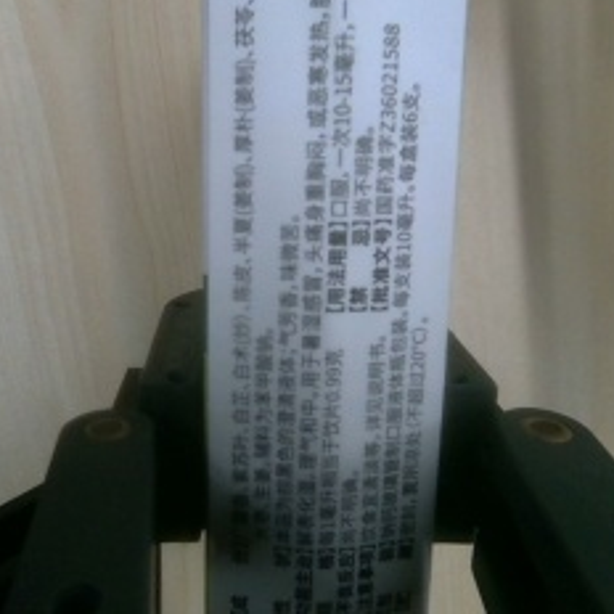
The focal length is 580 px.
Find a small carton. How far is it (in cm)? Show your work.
Pixel: (326, 244)
Endpoints: (206, 293), (447, 298)
Size in pixels = √((447 - 206)² + (298 - 293)²) = 241 px
True size ≈ 2.7 cm
Depth = focal length · true size / size in pixels = 580 · 2.7 / 241 = 6.5 cm
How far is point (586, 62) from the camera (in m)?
0.162
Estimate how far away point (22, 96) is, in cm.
15.6
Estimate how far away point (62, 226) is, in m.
0.164
